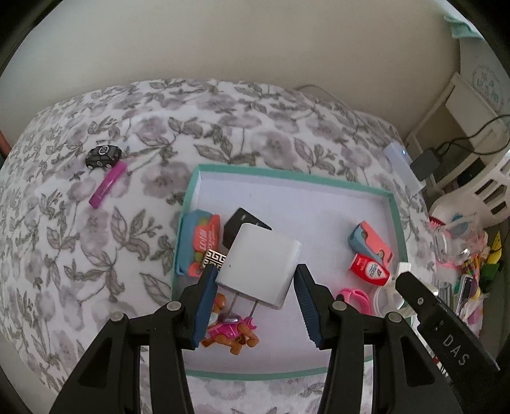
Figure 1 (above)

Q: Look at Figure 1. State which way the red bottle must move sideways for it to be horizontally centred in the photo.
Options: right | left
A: left
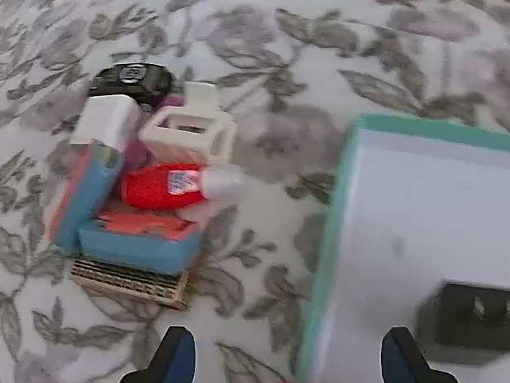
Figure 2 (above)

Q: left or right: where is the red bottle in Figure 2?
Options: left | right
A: left
